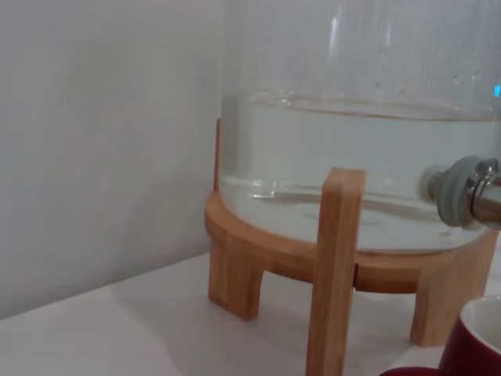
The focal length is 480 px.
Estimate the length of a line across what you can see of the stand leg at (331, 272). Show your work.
Actual size ≈ 1.6 cm
Opposite edges: (315, 270), (353, 275)
Apparent size = √((353 - 315)² + (275 - 270)²) = 38 px
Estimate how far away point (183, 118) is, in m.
0.409
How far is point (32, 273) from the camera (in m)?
0.355
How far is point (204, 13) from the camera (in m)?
0.392
